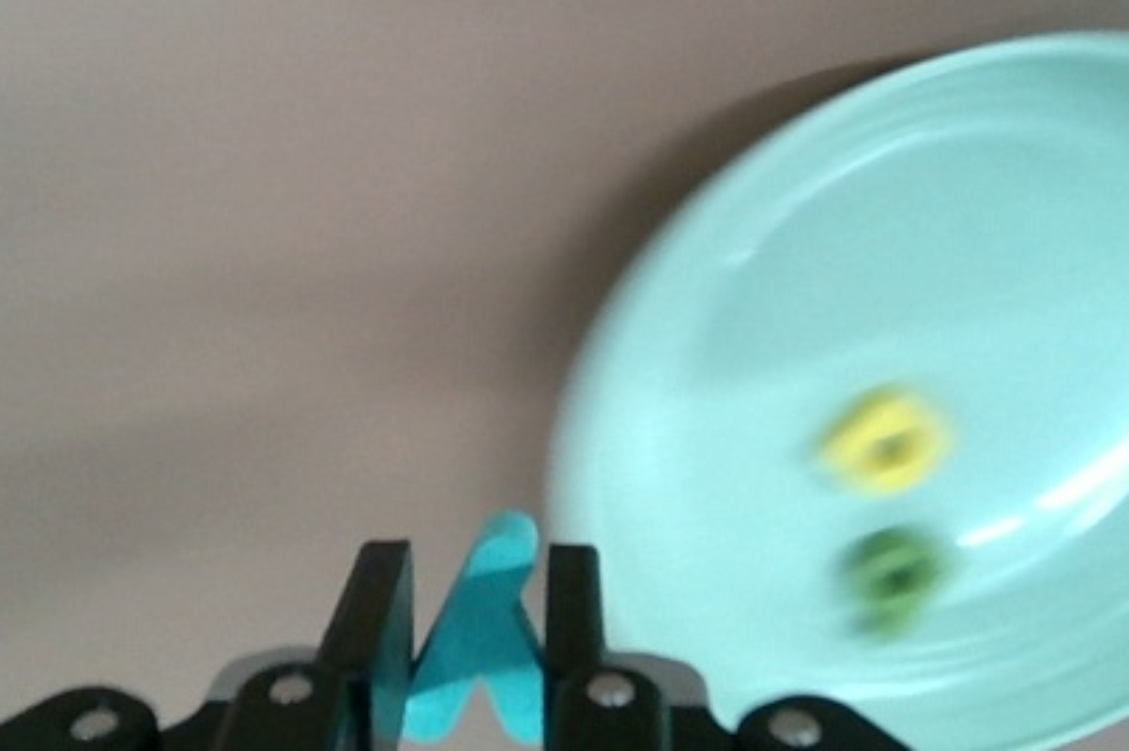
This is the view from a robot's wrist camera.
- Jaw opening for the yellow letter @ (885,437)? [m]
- 0.028 m.
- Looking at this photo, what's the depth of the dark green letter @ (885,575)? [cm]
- 28.7 cm.
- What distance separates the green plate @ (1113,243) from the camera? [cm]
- 26.0 cm.
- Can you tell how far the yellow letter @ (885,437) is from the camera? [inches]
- 10.6 in.
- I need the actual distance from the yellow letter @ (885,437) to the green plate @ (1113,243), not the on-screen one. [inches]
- 2.8 in.
